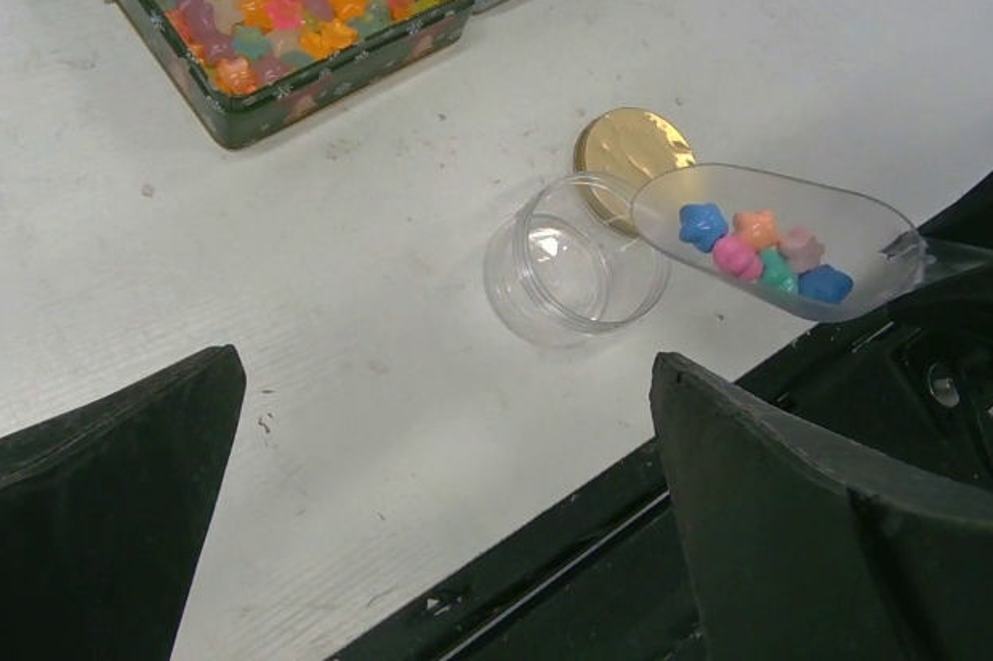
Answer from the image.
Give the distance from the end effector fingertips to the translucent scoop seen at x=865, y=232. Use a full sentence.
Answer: Measured from the fingertips, the translucent scoop seen at x=865, y=232 is 22.6 cm away.
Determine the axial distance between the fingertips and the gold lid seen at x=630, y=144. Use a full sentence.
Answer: To be level with the gold lid seen at x=630, y=144, the gripper must still advance 26.3 cm.
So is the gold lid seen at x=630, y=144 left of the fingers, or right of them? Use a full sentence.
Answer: For alignment with the gold lid seen at x=630, y=144, the direction of travel is right.
